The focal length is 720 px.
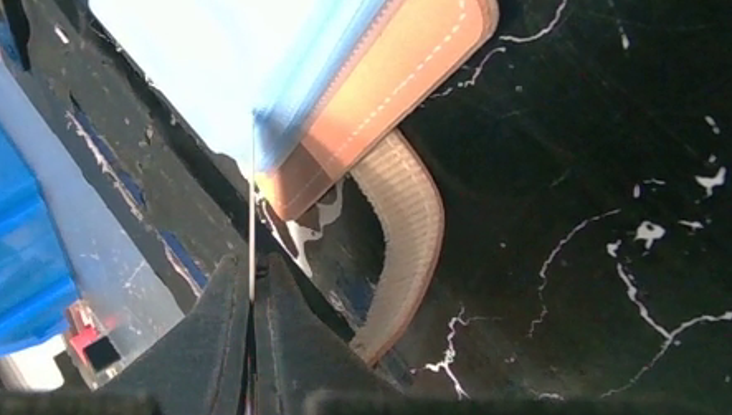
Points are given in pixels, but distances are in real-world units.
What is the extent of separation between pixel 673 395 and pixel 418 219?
4.9 centimetres

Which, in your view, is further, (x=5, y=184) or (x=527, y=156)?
(x=5, y=184)

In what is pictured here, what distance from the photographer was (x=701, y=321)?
0.10 metres

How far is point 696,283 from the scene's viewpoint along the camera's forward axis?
3.95 inches

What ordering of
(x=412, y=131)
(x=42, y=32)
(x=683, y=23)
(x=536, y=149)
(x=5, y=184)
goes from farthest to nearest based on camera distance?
(x=5, y=184)
(x=42, y=32)
(x=412, y=131)
(x=536, y=149)
(x=683, y=23)

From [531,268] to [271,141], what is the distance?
0.06 metres

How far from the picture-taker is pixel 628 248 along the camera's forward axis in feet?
0.35

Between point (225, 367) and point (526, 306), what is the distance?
0.07 meters

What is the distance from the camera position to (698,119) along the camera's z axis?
0.09 meters

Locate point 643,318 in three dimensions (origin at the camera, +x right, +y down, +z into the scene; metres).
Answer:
(0.039, 0.016, 0.111)

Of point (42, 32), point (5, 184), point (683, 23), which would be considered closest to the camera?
point (683, 23)

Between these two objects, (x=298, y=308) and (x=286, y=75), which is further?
(x=286, y=75)

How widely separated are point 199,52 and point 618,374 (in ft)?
0.33

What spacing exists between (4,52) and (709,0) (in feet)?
1.30

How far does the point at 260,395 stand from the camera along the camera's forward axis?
3.07 inches

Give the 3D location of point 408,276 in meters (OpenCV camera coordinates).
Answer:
(0.008, 0.014, 0.148)

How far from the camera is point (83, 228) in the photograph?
1.567 feet

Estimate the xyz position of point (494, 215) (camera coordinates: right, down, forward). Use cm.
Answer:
(2.1, 0.1, 12.5)

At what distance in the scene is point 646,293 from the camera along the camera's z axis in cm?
10.8

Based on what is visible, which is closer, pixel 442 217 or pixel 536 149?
pixel 536 149

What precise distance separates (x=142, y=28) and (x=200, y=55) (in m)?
0.02

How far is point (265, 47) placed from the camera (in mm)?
130

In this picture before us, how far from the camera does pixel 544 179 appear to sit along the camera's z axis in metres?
0.11
